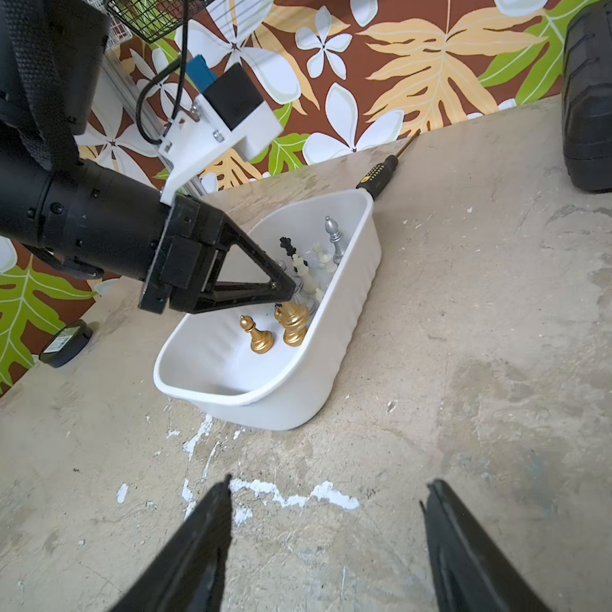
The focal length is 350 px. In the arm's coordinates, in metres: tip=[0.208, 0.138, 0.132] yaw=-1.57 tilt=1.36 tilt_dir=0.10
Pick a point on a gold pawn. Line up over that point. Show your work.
Gold pawn: pixel (262, 337)
Where the gripper would land: (437, 610)
Gap right in the picture ≈ -0.125 m
Gap up in the picture ≈ 0.207 m
Picture right, in the arm's axes = (cos(yaw), sin(yaw)) = (cos(-1.57), sin(-1.57)) = (0.001, -1.000)
Picture up, in the arm's axes = (-sin(yaw), cos(yaw)) = (1.000, 0.001)
Move = gap right × picture right + gap up × picture up = -0.125 × (0.001, -1.000) + 0.207 × (1.000, 0.001) = (0.207, 0.125) m
Goal = tip + move = (0.208, 0.138) + (0.207, 0.125) = (0.415, 0.263) m
Length of the move = √(0.207² + 0.125²) = 0.242 m
Lined up to begin with (within 0.02 m)? 0.242 ≥ 0.02, so no
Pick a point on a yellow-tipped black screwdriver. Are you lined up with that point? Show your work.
Yellow-tipped black screwdriver: pixel (378, 177)
Where the gripper would land: (437, 610)
Gap right in the picture ≈ 0.025 m, ignoring height (the point only appears left of the landing spot because of the viewpoint)
Gap up in the picture ≈ 0.420 m
Picture right, in the arm's axes = (cos(yaw), sin(yaw)) = (cos(-1.57), sin(-1.57)) = (0.001, -1.000)
Picture up, in the arm's axes = (-sin(yaw), cos(yaw)) = (1.000, 0.001)
Move = gap right × picture right + gap up × picture up = 0.025 × (0.001, -1.000) + 0.420 × (1.000, 0.001) = (0.420, -0.025) m
Goal = tip + move = (0.208, 0.138) + (0.420, -0.025) = (0.628, 0.113) m
Length of the move = √(0.420² + (-0.025)²) = 0.421 m
Lined up (within 0.02 m)? 0.421 ≥ 0.02, so no
